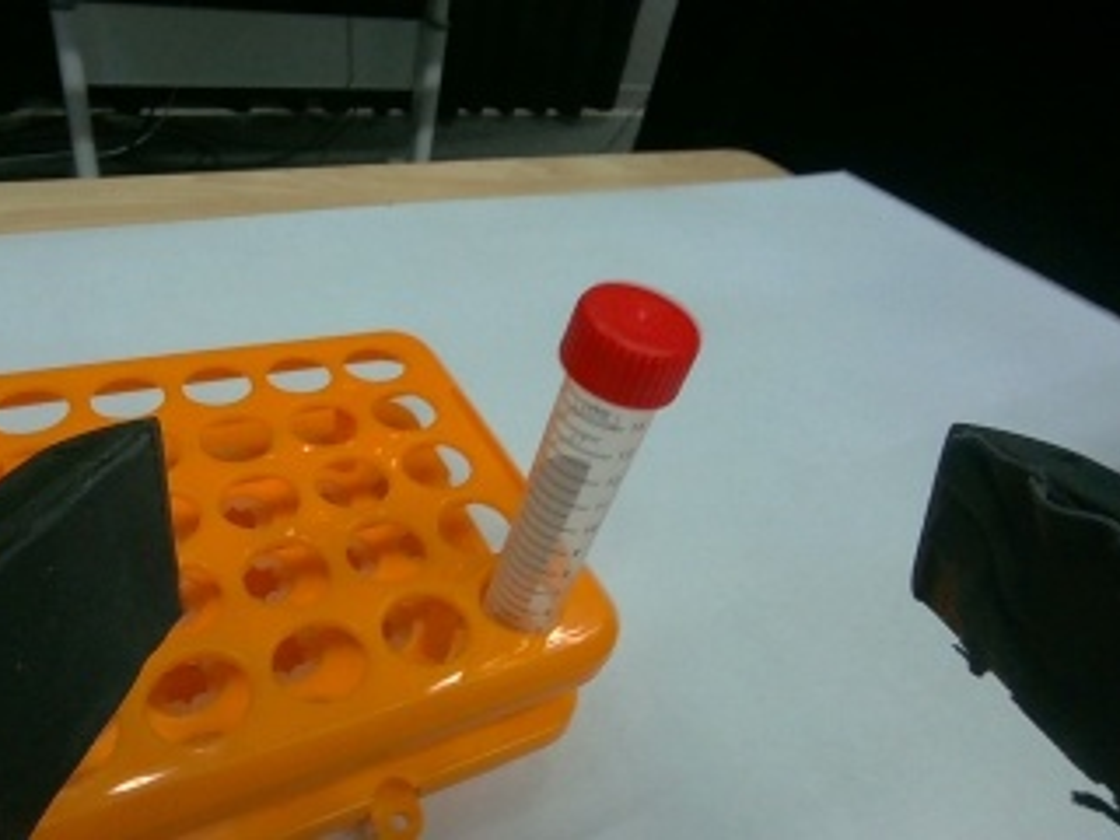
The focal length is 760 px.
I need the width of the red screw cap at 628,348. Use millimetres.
18 millimetres
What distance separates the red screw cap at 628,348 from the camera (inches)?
4.5 inches
